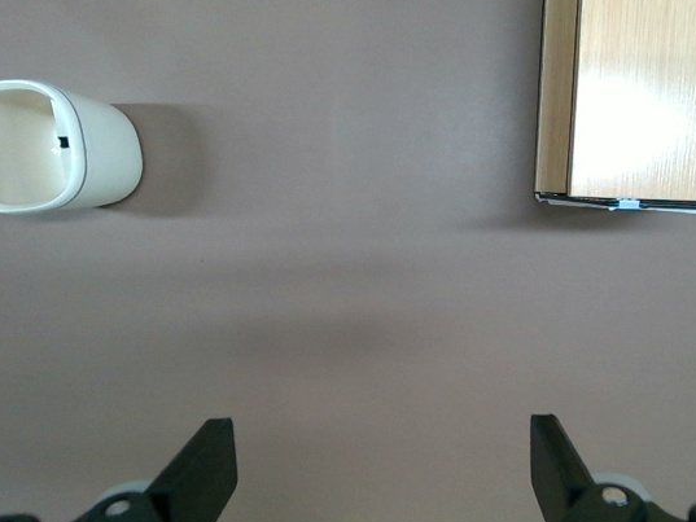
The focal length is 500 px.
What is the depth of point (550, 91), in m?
0.59
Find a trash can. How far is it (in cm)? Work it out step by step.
Position in the image: (69, 148)
Edge pixels: (70, 92), (70, 207)
Apparent size = 207 - 92 = 115 px
Real size: about 11.8 cm
Distance from the camera = focal length * real size / apparent size = 500 * 11.8 / 115 = 51.3 cm
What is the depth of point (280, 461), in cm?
66.6
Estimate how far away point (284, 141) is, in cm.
62.0
